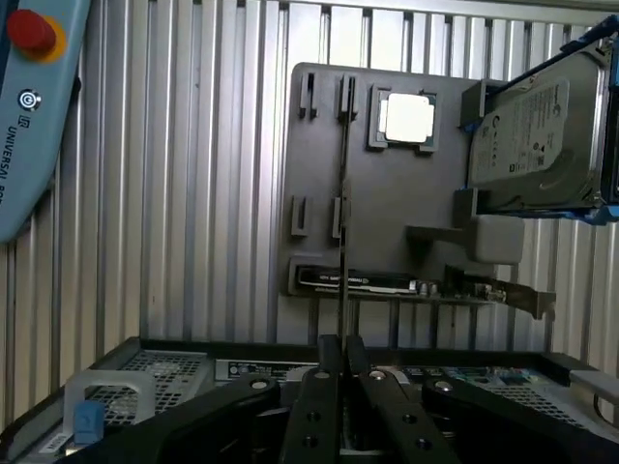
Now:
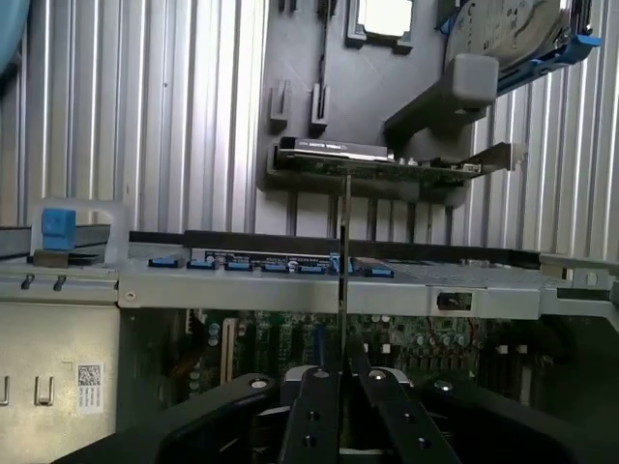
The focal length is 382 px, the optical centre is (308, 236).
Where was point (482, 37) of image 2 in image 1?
[507, 157]
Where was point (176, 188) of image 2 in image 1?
[200, 297]
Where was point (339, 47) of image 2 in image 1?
[360, 151]
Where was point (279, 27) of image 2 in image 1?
[299, 134]
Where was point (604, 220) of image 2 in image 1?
out of view
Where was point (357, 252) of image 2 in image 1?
[378, 361]
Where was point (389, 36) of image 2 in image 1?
[411, 142]
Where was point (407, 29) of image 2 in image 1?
[430, 134]
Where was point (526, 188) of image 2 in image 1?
[555, 284]
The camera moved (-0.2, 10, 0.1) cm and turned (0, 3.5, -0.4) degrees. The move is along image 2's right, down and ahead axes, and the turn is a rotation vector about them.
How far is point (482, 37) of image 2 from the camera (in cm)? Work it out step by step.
Same point in image 1: (507, 157)
Lens distortion: small
With the camera's turn undone = (507, 157) rotated by (0, -3.5, 0.4) degrees = (479, 161)
Shift in y = 161 − 37 = 124 px
Pixels from centre = 161 − 236 = -75 px
Depth = (focal length × move down − pixels from centre × move ahead) / shift = (382 × 10 − (-75) × 0.1) / 124 = (3820 − (-7.5)) / 124 = 3827.5 / 124 = 30.9 cm
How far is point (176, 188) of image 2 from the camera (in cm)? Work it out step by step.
Same point in image 1: (200, 297)
Lens distortion: small
With the camera's turn undone = (200, 297) rotated by (0, -3.5, 0.4) degrees = (174, 297)
Shift in y = 297 − 188 = 109 px
Pixels from centre = 297 − 236 = 61 px
Depth = (focal length × move down − pixels from centre × move ahead) / shift = (382 × 10 − 61 × 0.1) / 109 = (3820 − 6.1) / 109 = 3813.9 / 109 = 35.0 cm
